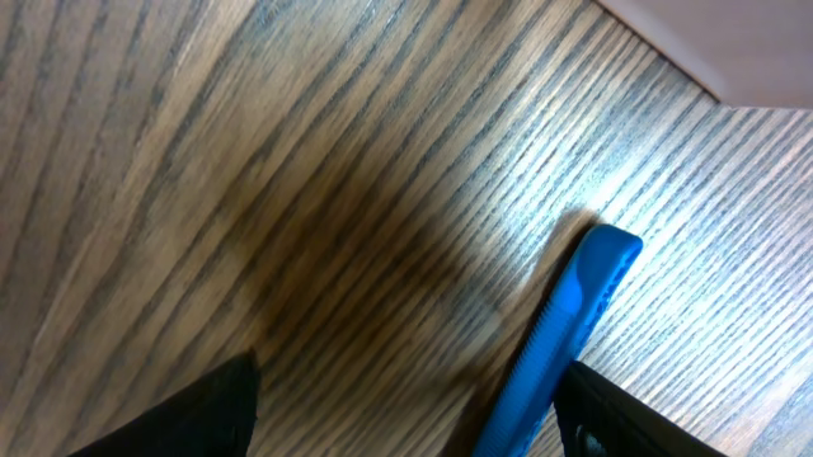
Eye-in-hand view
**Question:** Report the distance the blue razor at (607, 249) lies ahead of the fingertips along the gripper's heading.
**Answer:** 0.2 inches

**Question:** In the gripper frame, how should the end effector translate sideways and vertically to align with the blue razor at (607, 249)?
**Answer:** right 1.7 inches, then up 1.2 inches

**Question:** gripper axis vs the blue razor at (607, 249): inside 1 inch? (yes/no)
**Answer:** no

